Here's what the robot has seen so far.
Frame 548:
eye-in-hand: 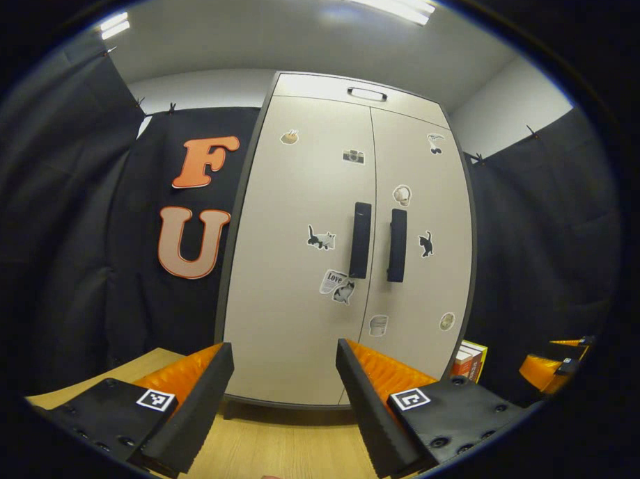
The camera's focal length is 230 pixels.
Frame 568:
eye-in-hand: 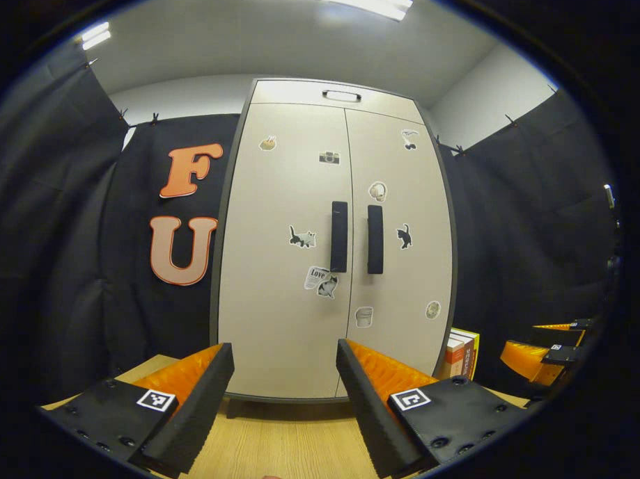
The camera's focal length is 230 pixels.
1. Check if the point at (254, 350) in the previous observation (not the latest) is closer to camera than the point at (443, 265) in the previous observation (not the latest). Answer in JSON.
{"result": true}
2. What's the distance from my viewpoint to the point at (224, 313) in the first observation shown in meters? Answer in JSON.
{"result_m": 0.362}
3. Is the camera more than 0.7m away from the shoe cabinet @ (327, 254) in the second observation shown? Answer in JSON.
{"result": false}
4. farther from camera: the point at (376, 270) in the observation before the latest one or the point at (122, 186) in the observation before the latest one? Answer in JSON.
{"result": "point at (122, 186) in the observation before the latest one"}
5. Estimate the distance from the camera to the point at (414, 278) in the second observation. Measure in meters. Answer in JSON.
{"result_m": 0.442}
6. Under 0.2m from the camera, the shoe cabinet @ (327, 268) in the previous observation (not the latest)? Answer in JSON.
{"result": false}
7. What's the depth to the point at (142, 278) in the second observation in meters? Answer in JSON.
{"result_m": 0.752}
